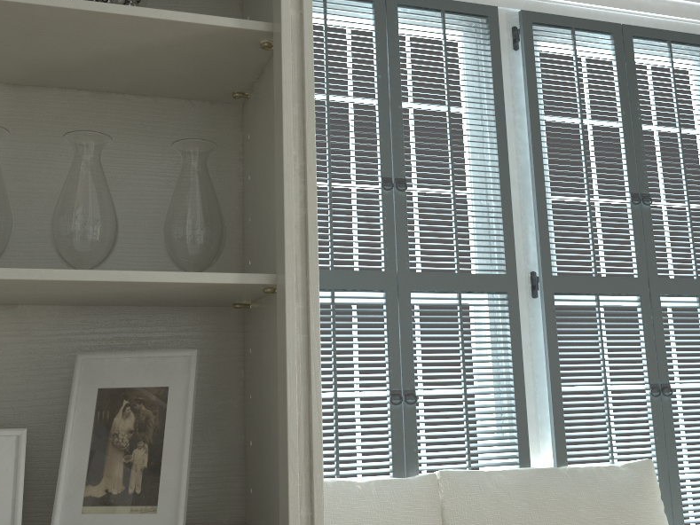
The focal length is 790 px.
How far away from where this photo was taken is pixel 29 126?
1.41 m

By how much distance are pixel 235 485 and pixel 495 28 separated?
1.95 metres

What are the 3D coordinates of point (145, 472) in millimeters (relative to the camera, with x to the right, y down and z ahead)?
(-309, 317, 1188)

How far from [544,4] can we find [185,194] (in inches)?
81.2

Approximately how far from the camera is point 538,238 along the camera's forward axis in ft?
8.85

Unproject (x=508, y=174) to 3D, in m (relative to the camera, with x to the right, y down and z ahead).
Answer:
(0.54, -0.30, 2.69)

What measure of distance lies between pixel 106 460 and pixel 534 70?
7.02 ft

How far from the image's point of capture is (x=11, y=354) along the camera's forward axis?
135 cm

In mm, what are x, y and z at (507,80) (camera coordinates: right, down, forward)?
(561, -653, 2821)

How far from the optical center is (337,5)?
8.73 ft

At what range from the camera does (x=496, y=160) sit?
2.70 metres

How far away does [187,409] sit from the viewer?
3.98ft

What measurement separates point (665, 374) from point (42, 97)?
2.25m

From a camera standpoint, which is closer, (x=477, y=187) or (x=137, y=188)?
(x=137, y=188)

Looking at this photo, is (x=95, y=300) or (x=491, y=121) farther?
(x=491, y=121)

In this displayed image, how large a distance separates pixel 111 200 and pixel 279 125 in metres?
0.32

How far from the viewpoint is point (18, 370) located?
1346mm

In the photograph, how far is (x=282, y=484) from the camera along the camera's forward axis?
112cm

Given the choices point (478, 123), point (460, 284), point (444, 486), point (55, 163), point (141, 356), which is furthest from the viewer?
point (478, 123)

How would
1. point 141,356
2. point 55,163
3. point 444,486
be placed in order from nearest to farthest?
point 141,356
point 55,163
point 444,486

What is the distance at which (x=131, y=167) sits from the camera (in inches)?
57.7

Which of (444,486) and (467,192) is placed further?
(467,192)

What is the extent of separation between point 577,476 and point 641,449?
1.10 ft
